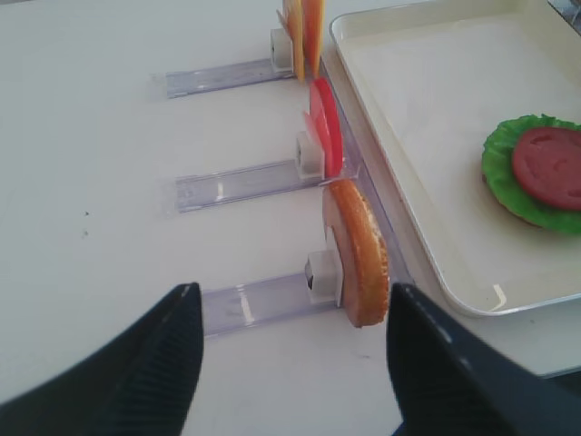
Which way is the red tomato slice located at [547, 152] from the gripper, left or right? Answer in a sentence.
Measured against the claw, the red tomato slice located at [547, 152] lies right.

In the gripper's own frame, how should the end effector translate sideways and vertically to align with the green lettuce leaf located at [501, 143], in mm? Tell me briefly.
Go 183 millimeters to the right and 27 millimeters down.

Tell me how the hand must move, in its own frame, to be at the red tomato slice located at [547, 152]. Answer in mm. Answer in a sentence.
Move the gripper 213 millimeters to the right, 30 millimeters down and 255 millimeters forward.

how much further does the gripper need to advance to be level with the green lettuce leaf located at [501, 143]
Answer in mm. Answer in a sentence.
Counting only the direction the gripper points, the green lettuce leaf located at [501, 143] is ahead of the jaw tips by 273 millimeters.

